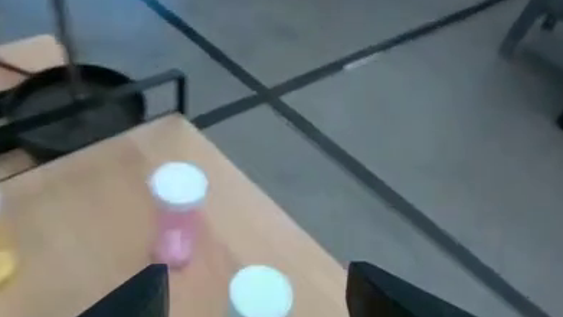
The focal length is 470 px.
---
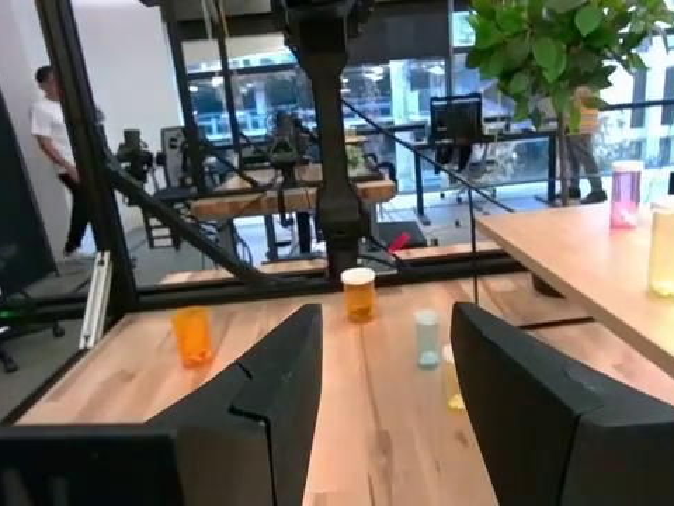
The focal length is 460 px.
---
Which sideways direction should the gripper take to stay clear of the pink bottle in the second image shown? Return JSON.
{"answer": "left"}
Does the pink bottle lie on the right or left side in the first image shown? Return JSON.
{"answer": "left"}
